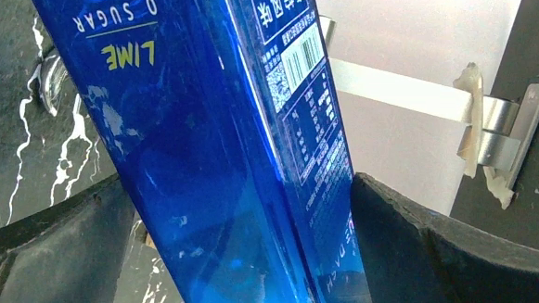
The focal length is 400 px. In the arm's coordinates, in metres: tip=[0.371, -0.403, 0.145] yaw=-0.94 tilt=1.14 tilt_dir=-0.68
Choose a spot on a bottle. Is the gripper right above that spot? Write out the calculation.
Bottle: at (186, 92)
Going straight down, the gripper lands at: (4, 102)
Error right in the picture ~ -0.029 m (measured in the arm's xy plane; from this camera angle, the point appears right of the landing spot)
Error up in the picture ~ 0.055 m
Picture right, in the arm's axes = (cos(yaw), sin(yaw)) = (cos(-0.94), sin(-0.94)) = (0.590, -0.808)
Picture up, in the arm's axes = (-sin(yaw), cos(yaw)) = (0.808, 0.590)
Move = error right * picture right + error up * picture up = -0.029 * (0.590, -0.808) + 0.055 * (0.808, 0.590) = (0.027, 0.056) m
New position = tip + move = (0.371, -0.403) + (0.027, 0.056) = (0.398, -0.347) m
Distance to move = sqrt(0.027**2 + 0.056**2) = 0.062 m
Lined up (within 0.02 m)? 0.062 >= 0.02, so no
